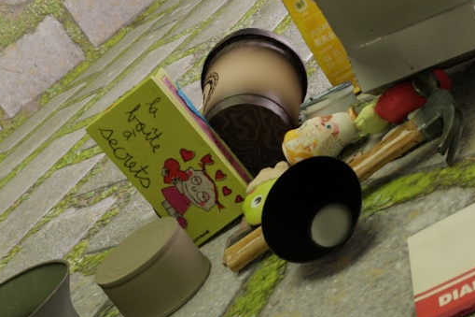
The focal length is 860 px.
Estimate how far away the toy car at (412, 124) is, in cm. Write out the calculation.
Edge pixels: (384, 135), (443, 131)
Real span ≈ 7.2 cm
Apparent span = √((443 - 384)² + (135 - 131)²) = 59 px
Distance from the camera = focal length × real span / apparent span = 860 × 7.2 / 59 = 104.9 cm
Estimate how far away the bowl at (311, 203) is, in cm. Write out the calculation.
Edge pixels: (310, 157), (310, 262)
Real span ≈ 11.5 cm
Apparent span = 262 - 157 = 105 px
Distance from the camera = focal length × real span / apparent span = 860 × 11.5 / 105 = 94.2 cm
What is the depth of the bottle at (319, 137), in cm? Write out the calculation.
Edge pixels: (282, 147), (358, 131)
Real span ≈ 10.4 cm
Apparent span = √((358 - 282)² + (147 - 131)²) = 78 px
Distance from the camera = focal length × real span / apparent span = 860 × 10.4 / 78 = 114.7 cm
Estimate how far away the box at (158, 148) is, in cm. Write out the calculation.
Edge pixels: (121, 97), (230, 224)
Real span ≈ 22.5 cm
Apparent span = √((230 - 121)² + (224 - 97)²) = 167 px
Distance from the camera = focal length × real span / apparent span = 860 × 22.5 / 167 = 115.9 cm
